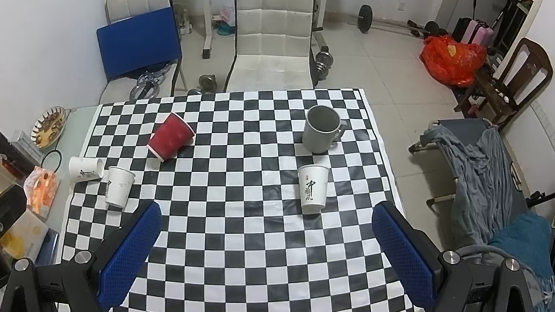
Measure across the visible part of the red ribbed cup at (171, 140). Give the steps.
Real size ≈ 8.0 cm
Edges: (157, 127), (180, 149)
Size in pixels = √((180 - 157)² + (149 - 127)²) = 32 px
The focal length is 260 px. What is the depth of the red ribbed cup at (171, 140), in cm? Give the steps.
Depth = focal length · real size / size in pixels = 260 · 8.0 / 32 = 65.0 cm
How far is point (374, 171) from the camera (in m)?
0.625
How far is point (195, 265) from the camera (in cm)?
47.8
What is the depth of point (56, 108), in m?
0.696
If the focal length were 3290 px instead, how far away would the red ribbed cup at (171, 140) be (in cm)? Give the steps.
Depth = focal length · real size / size in pixels = 3290 · 8.0 / 32 = 822.5 cm
